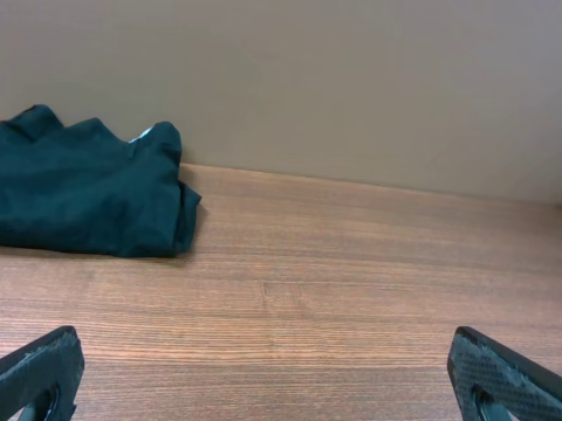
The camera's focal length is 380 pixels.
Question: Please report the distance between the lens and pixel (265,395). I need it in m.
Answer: Close to 0.278 m.

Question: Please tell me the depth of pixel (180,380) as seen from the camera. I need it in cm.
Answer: About 27.4 cm.

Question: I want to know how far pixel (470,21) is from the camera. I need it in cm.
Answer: Around 55.6 cm.

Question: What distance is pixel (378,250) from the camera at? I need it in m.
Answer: Close to 0.490 m.

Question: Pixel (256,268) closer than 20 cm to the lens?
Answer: No

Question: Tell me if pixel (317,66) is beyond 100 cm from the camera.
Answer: No

